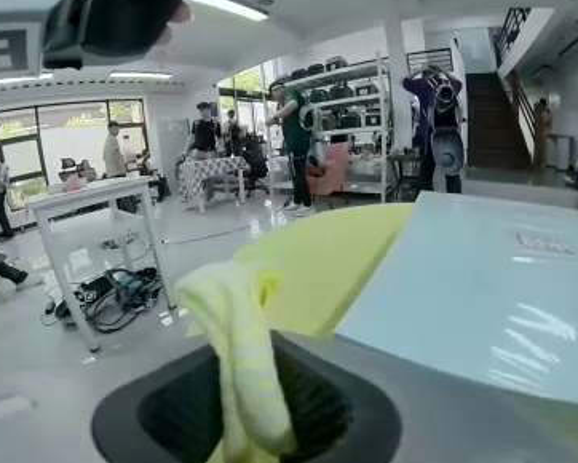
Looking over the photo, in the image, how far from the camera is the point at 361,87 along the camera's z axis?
2.970 m

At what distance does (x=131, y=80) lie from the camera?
419.3cm

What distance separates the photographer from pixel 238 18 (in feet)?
8.763

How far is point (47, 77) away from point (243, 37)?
10.885 ft

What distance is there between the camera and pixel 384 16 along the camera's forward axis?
2676mm

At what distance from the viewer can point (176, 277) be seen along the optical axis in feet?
5.497

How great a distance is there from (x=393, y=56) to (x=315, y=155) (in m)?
1.930

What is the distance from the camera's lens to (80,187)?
91.6 cm

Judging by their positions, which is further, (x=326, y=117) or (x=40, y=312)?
(x=326, y=117)

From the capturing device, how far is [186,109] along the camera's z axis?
5.366 metres

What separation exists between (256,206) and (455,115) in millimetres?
2731

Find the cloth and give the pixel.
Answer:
(233, 353)

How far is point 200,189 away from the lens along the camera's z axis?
329.1cm

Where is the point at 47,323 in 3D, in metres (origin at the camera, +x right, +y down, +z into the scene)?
(-1.486, 0.627, 1.037)

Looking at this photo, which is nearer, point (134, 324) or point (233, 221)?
point (134, 324)

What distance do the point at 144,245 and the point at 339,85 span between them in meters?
3.416

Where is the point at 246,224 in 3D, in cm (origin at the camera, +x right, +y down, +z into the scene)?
(-49.4, -8.2, 280.0)
